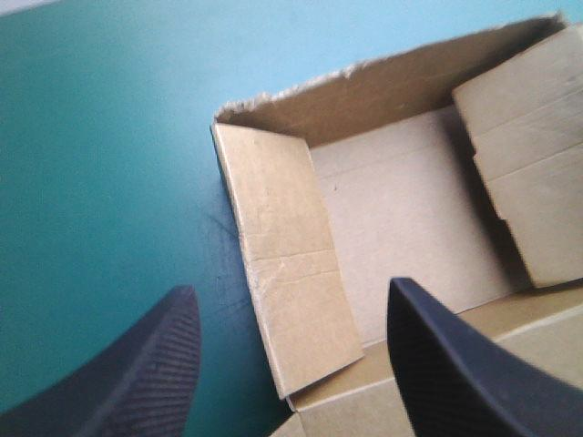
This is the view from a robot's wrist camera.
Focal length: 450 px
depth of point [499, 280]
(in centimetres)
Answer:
Approximately 39.0 centimetres.
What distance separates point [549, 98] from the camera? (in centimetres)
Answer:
I'd estimate 30.1 centimetres.
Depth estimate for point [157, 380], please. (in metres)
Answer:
Looks like 0.087 metres.
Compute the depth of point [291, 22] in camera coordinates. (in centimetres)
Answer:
Roughly 44.1 centimetres from the viewpoint.
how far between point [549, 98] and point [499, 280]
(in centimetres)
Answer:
Straight line: 16.4 centimetres.
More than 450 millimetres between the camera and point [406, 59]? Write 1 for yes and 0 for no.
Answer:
0
